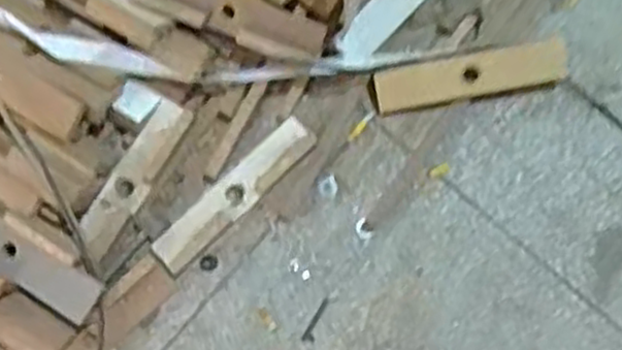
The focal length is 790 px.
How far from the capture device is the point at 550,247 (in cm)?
122.1

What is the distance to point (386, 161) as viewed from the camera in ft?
4.086

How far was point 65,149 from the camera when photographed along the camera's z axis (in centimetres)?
120.4

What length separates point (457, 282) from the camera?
121.5cm

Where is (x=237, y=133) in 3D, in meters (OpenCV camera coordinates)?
(-0.116, -0.065, 1.249)

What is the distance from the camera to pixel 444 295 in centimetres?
121.0

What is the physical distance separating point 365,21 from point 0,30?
0.566 meters

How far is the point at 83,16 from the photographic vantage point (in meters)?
1.233

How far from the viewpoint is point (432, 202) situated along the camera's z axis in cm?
123.5

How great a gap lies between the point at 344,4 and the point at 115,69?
1.206 ft

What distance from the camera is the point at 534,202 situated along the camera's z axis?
4.046ft

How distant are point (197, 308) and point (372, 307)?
271mm

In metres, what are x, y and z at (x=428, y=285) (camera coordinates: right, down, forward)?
(0.181, 0.170, 1.215)

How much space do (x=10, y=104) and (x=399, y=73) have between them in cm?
60.2

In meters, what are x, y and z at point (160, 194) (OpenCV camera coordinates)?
(-0.235, 0.031, 1.241)

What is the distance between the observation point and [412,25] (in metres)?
1.279

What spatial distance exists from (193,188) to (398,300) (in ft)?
1.194

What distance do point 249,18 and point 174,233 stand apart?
353mm
